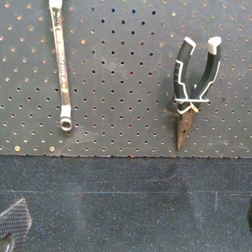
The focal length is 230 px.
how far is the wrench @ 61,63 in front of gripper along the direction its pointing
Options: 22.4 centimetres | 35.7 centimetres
22.4 centimetres
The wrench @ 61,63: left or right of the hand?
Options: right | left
left
